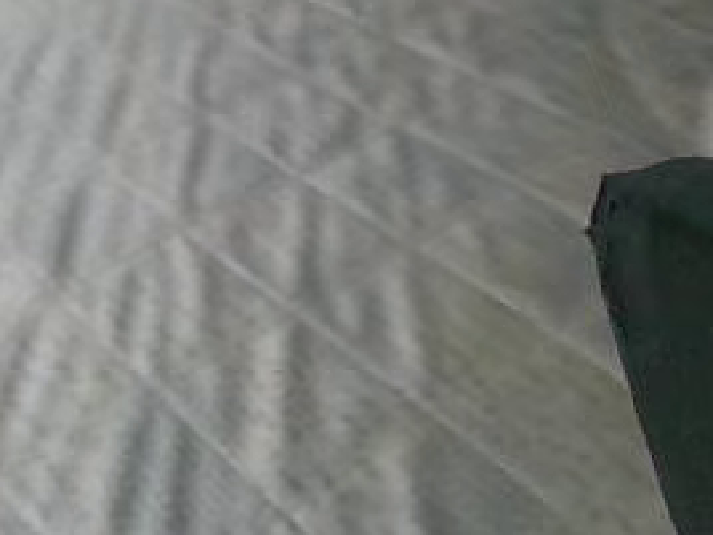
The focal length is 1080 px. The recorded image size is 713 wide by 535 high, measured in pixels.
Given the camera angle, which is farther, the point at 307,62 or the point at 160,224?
the point at 307,62

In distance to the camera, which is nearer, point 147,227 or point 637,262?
point 637,262

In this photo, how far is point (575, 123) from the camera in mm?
788

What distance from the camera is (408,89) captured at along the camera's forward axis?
80.6cm

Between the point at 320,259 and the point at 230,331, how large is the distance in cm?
8.2

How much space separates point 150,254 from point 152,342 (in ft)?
0.236

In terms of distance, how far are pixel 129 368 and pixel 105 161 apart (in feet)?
0.623

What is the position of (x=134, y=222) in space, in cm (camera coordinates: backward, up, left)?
(-67.3, 2.8, 14.0)

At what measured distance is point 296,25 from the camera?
86.7 cm

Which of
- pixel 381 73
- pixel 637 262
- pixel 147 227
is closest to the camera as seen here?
pixel 637 262

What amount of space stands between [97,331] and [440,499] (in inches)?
8.03

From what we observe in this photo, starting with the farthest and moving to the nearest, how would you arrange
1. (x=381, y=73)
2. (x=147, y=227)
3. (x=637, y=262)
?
(x=381, y=73)
(x=147, y=227)
(x=637, y=262)

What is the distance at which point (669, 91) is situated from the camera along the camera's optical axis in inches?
32.43

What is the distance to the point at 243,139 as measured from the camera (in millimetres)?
747

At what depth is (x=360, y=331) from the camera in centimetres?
62.0

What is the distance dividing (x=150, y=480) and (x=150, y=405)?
0.047 m

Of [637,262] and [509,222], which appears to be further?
[509,222]

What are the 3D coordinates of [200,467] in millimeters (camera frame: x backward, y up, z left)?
(-542, -98, 78)

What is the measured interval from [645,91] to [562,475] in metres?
0.362

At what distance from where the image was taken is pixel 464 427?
1.896 ft

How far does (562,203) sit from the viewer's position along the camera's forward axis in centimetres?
72.0

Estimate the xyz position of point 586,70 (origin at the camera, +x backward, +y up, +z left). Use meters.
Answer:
(-0.839, 0.148, -0.168)

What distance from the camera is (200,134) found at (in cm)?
74.6
